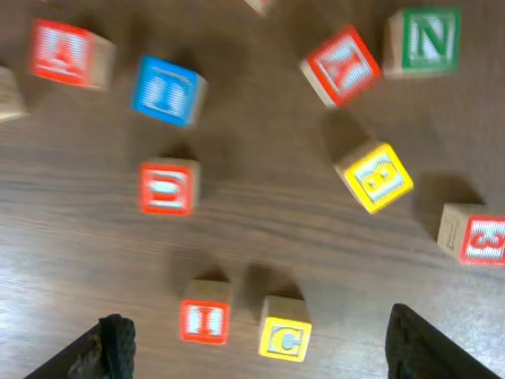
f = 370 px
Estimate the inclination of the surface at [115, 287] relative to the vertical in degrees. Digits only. 90
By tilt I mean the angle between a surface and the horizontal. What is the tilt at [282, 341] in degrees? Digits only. 1
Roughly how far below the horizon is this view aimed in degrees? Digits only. 78
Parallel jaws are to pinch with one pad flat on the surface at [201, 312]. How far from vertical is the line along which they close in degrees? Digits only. 1
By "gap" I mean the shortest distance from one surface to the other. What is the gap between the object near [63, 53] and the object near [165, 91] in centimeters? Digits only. 3
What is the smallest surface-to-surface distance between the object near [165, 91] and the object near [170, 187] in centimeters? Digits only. 2
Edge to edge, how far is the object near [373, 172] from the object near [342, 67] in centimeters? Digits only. 3
